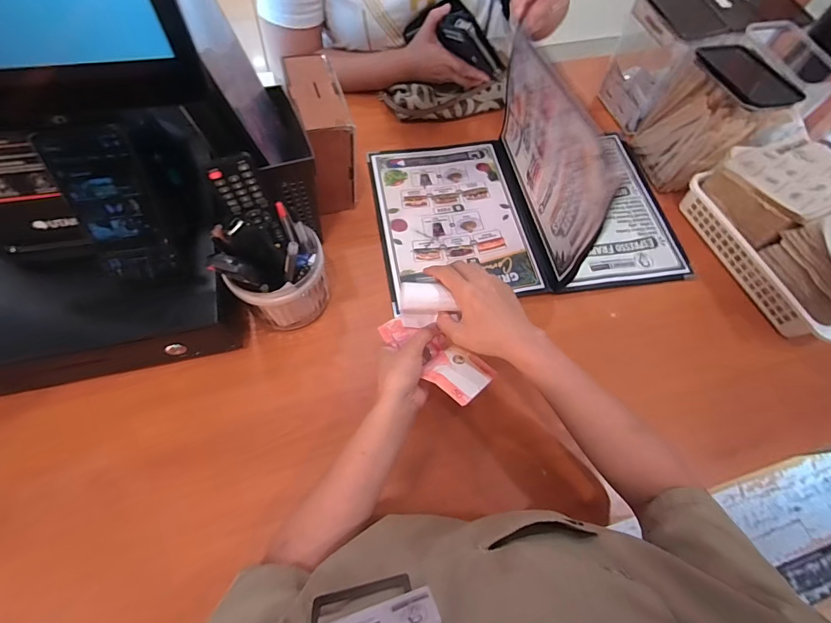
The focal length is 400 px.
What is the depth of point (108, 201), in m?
0.391
